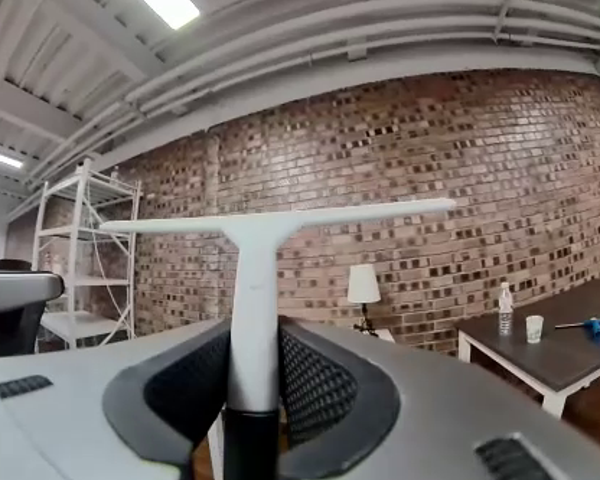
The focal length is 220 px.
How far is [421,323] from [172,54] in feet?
8.90

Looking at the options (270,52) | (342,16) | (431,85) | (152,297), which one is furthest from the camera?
(152,297)

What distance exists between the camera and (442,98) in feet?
4.04

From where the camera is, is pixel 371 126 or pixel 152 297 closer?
pixel 371 126

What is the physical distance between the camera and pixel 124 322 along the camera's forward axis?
1.54m

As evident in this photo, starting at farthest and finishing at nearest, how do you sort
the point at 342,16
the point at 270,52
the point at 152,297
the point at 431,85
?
the point at 152,297, the point at 431,85, the point at 270,52, the point at 342,16

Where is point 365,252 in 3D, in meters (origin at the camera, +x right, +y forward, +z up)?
(0.380, 1.280, -0.079)

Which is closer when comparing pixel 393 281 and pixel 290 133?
pixel 393 281

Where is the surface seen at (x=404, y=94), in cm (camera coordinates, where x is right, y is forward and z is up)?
(77.6, 129.0, 98.1)

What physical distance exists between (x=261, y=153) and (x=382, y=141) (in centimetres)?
83.4

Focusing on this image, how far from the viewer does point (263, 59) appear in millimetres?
1156

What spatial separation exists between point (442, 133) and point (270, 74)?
4.633 ft

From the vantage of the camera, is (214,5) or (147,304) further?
(147,304)

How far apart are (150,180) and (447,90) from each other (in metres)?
2.58

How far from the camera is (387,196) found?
1278mm

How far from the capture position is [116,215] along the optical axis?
174.5 cm

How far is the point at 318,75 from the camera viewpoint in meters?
1.43

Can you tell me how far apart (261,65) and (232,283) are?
1562 mm

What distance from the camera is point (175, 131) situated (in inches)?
66.27

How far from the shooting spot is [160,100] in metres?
1.33

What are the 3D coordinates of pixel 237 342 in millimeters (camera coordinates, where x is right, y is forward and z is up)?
(-28, 99, -50)

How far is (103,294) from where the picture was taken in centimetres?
167.0

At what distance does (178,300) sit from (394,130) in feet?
6.43
